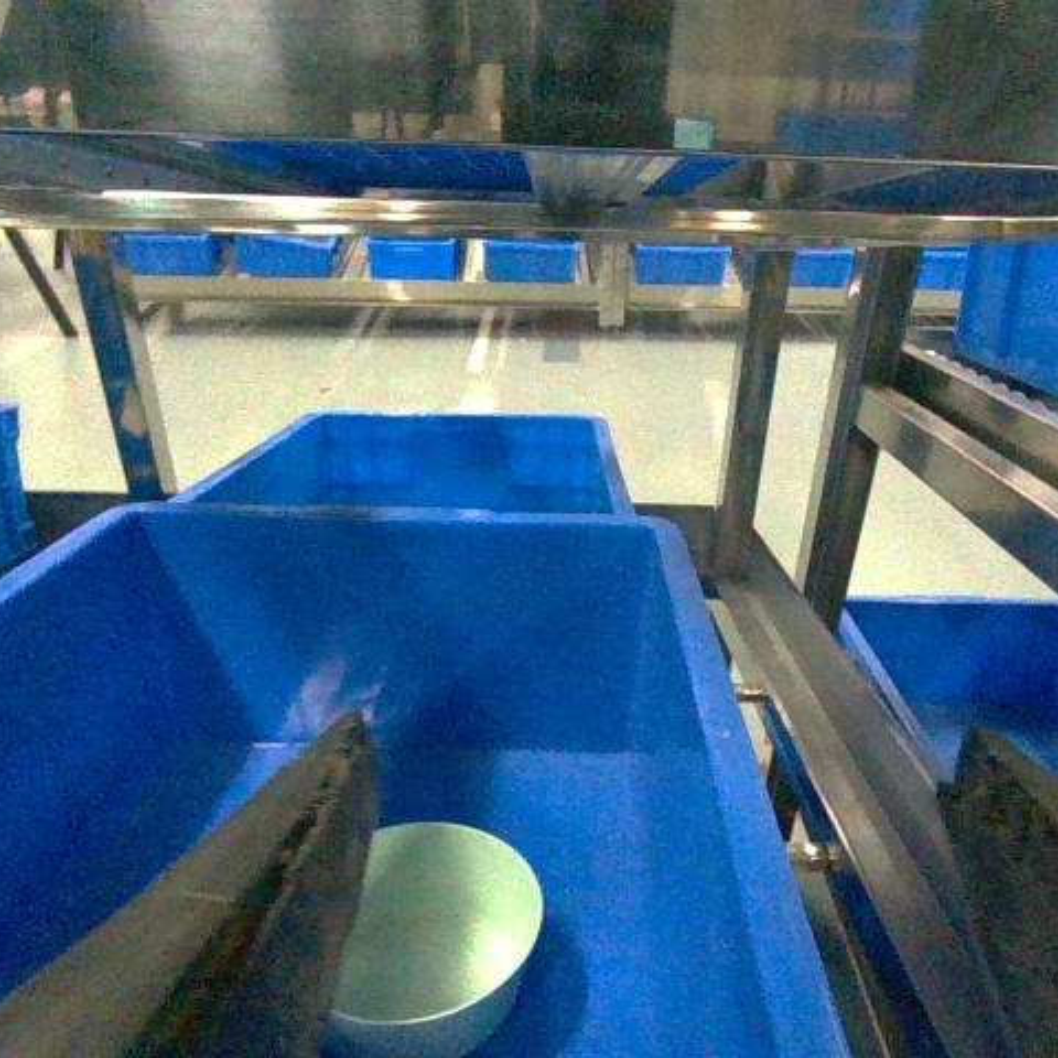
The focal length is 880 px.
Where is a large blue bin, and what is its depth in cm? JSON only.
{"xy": [547, 463], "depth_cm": 99.1}
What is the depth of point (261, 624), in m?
0.570
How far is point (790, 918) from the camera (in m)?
0.245
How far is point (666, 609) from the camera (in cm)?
46.4
